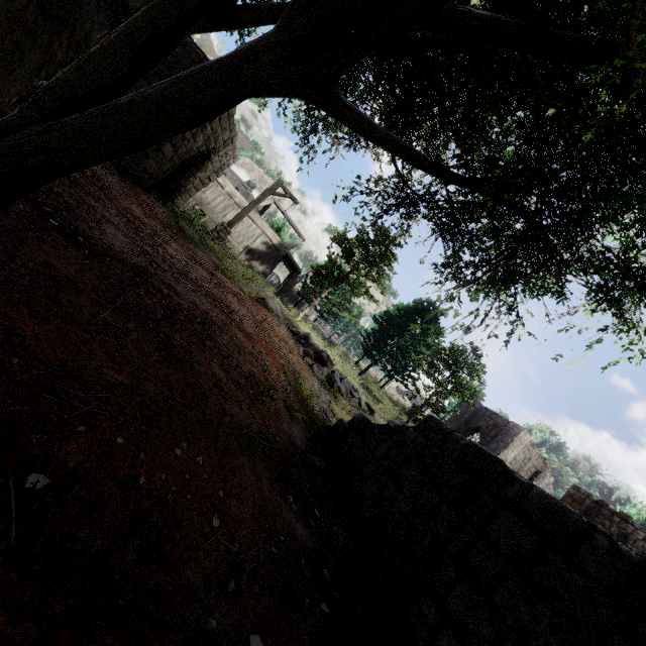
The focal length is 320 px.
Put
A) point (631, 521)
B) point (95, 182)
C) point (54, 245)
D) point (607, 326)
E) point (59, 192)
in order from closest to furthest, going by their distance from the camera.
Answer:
point (607, 326) → point (54, 245) → point (59, 192) → point (95, 182) → point (631, 521)

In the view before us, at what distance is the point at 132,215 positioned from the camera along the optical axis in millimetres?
8656

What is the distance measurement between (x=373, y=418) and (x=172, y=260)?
10.6 meters

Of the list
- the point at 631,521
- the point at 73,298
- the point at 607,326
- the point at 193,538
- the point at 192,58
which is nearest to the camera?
the point at 607,326

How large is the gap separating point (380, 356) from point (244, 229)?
16.6 meters

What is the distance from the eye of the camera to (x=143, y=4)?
6.27m

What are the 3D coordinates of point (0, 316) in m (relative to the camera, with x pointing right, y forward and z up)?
(-2.77, 2.78, 0.06)

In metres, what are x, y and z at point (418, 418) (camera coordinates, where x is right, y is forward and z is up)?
(10.01, 33.91, -10.01)

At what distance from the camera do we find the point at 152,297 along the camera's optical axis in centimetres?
528

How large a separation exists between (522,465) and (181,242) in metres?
30.6

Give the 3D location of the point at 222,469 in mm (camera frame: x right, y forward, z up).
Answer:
(-1142, 3672, -1670)

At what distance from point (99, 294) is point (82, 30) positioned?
532 cm

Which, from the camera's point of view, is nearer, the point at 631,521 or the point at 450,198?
the point at 450,198

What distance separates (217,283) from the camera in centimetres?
1016

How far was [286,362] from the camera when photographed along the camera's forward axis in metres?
9.33

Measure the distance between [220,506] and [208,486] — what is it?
0.24 metres

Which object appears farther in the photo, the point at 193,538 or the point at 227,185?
the point at 227,185

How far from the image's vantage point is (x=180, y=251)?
964 centimetres

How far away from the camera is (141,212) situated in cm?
941

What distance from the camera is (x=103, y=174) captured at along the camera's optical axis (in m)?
8.82

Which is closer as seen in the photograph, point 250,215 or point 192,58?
point 192,58

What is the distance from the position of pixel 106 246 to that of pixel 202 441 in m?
4.05

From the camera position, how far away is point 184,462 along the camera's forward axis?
3.25m
